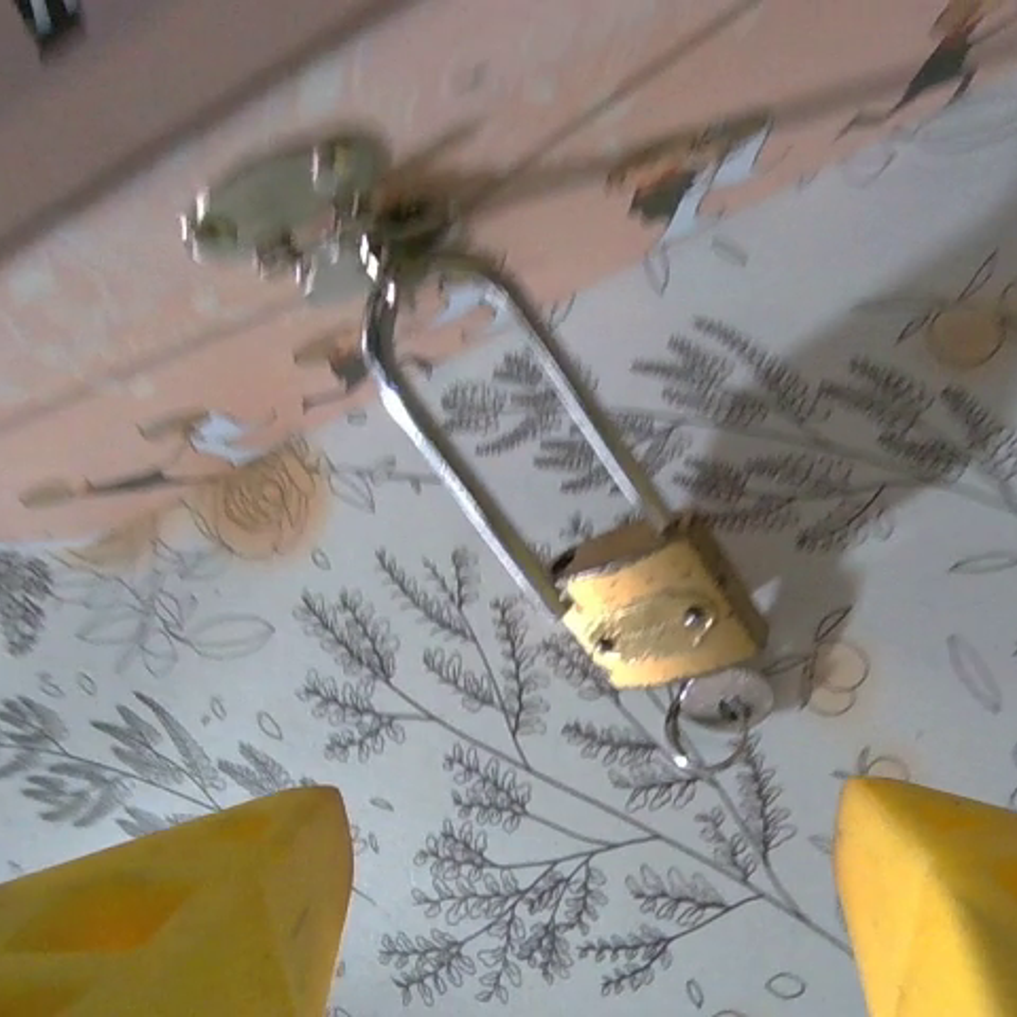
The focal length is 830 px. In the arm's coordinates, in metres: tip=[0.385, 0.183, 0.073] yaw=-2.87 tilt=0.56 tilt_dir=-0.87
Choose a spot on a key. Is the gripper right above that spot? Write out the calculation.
Key: pixel (719, 706)
Where the gripper would land: (672, 721)
Error right in the picture: about 0.008 m
Error up in the picture: about 0.003 m
Picture right, in the arm's axes = (cos(yaw), sin(yaw)) = (cos(-2.87), sin(-2.87)) = (-0.963, -0.268)
Picture up, in the arm's axes = (-sin(yaw), cos(yaw)) = (0.268, -0.963)
Move = error right * picture right + error up * picture up = 0.008 * (-0.963, -0.268) + 0.003 * (0.268, -0.963) = (-0.007, -0.005) m
New position = tip + move = (0.385, 0.183) + (-0.007, -0.005) = (0.378, 0.178) m
Distance to move = sqrt((-0.007)^2 + (-0.005)^2) = 0.009 m
Lined up (within 0.02 m)? 0.009 < 0.02, so yes
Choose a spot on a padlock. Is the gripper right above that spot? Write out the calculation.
Padlock: pixel (655, 604)
Where the gripper would land: (672, 721)
Error right in the picture: about 0.001 m
Error up in the picture: about 0.023 m
Picture right, in the arm's axes = (cos(yaw), sin(yaw)) = (cos(-2.87), sin(-2.87)) = (-0.963, -0.268)
Picture up, in the arm's axes = (-sin(yaw), cos(yaw)) = (0.268, -0.963)
Move = error right * picture right + error up * picture up = 0.001 * (-0.963, -0.268) + 0.023 * (0.268, -0.963) = (0.005, -0.022) m
New position = tip + move = (0.385, 0.183) + (0.005, -0.022) = (0.390, 0.161) m
Distance to move = sqrt(0.005^2 + (-0.022)^2) = 0.023 m
Lined up (within 0.02 m)? 0.023 >= 0.02, so no
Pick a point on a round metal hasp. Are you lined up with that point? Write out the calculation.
Round metal hasp: pixel (297, 206)
Where the gripper would land: (672, 721)
Error right in the picture: about -0.028 m
Error up in the picture: about 0.069 m
Picture right, in the arm's axes = (cos(yaw), sin(yaw)) = (cos(-2.87), sin(-2.87)) = (-0.963, -0.268)
Picture up, in the arm's axes = (-sin(yaw), cos(yaw)) = (0.268, -0.963)
Move = error right * picture right + error up * picture up = -0.028 * (-0.963, -0.268) + 0.069 * (0.268, -0.963) = (0.045, -0.059) m
New position = tip + move = (0.385, 0.183) + (0.045, -0.059) = (0.430, 0.124) m
Distance to move = sqrt(0.045^2 + (-0.059)^2) = 0.074 m
Lined up (within 0.02 m)? 0.074 >= 0.02, so no
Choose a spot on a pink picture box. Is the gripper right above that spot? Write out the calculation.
Pink picture box: pixel (217, 128)
Where the gripper would land: (672, 721)
Error right in the picture: about -0.028 m
Error up in the picture: about 0.071 m
Picture right, in the arm's axes = (cos(yaw), sin(yaw)) = (cos(-2.87), sin(-2.87)) = (-0.963, -0.268)
Picture up, in the arm's axes = (-sin(yaw), cos(yaw)) = (0.268, -0.963)
Move = error right * picture right + error up * picture up = -0.028 * (-0.963, -0.268) + 0.071 * (0.268, -0.963) = (0.046, -0.061) m
New position = tip + move = (0.385, 0.183) + (0.046, -0.061) = (0.431, 0.122) m
Distance to move = sqrt(0.046^2 + (-0.061)^2) = 0.076 m
Lined up (within 0.02 m)? 0.076 >= 0.02, so no
